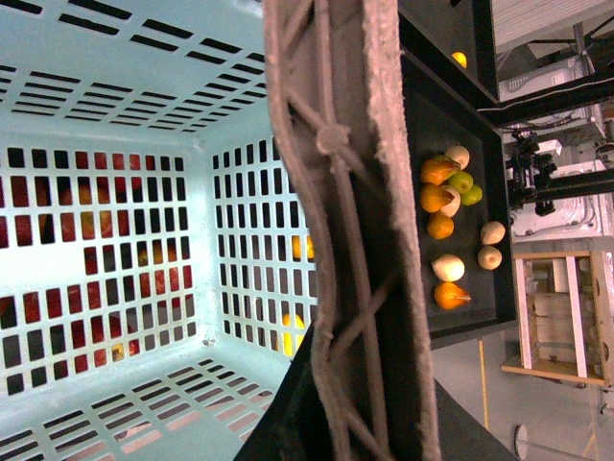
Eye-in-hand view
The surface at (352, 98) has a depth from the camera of 7.6 centimeters.
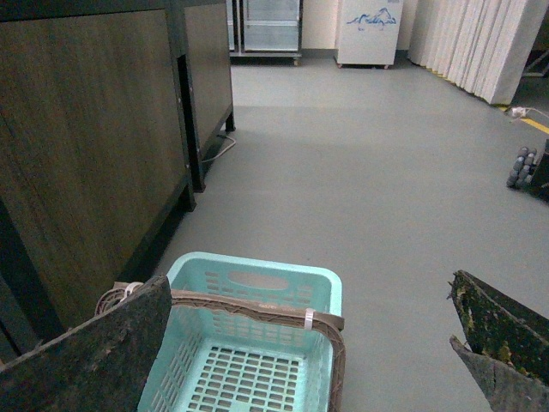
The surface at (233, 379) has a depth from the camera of 61.1 centimeters.
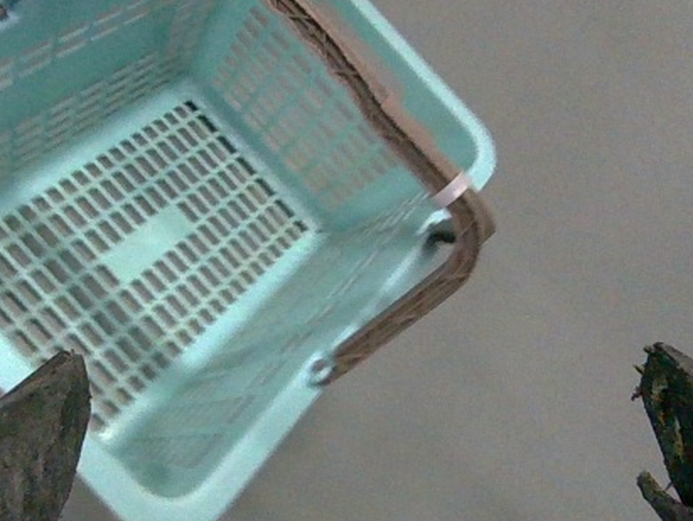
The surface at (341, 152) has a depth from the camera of 58.8 centimeters.
